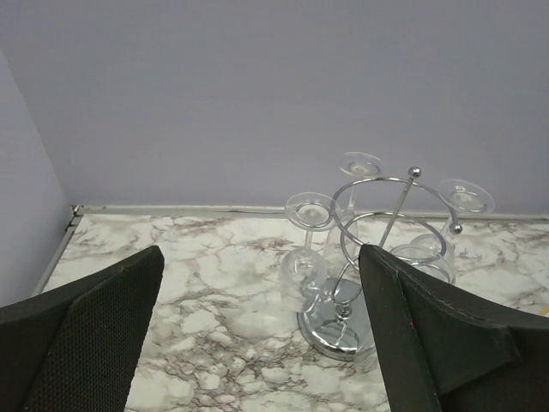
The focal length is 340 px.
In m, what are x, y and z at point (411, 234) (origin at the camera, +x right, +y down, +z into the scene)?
(0.294, 0.053, 0.738)

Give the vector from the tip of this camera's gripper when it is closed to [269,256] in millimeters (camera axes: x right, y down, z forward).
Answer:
(-8, 70, 507)

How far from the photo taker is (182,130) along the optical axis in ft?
2.07

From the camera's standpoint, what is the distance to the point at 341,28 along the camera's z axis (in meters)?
0.53

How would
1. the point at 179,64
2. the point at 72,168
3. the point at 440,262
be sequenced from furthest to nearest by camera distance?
1. the point at 72,168
2. the point at 179,64
3. the point at 440,262

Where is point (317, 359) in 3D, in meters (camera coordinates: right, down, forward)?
(0.061, 0.226, 0.510)

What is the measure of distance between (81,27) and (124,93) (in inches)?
4.34

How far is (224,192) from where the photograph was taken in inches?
29.04

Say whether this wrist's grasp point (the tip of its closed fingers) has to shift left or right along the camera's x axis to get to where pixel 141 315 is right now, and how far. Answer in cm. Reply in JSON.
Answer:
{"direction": "left", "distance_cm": 4.3}

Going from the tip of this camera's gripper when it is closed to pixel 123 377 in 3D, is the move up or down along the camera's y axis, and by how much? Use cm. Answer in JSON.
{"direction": "down", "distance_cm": 3.6}

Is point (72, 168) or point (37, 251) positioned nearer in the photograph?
point (37, 251)

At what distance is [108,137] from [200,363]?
44.0 centimetres

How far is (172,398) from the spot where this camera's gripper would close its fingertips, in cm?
40.6

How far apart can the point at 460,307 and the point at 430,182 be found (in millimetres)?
745

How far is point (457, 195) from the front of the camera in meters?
0.42

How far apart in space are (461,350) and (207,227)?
2.152 ft

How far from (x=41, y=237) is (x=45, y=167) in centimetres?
13.2

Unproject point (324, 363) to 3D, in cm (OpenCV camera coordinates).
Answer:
(7.1, 23.1, 50.5)

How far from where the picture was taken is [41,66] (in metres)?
0.54

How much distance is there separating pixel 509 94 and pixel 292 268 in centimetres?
53.5

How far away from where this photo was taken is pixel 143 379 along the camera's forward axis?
0.47 m

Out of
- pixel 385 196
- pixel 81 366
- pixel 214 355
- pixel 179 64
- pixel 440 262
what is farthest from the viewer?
pixel 385 196

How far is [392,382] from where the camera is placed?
0.360ft

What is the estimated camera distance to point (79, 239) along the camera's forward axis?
0.64 metres

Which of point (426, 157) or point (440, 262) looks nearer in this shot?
point (440, 262)

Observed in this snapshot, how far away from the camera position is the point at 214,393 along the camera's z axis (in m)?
0.46

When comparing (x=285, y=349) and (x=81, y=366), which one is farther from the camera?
(x=285, y=349)
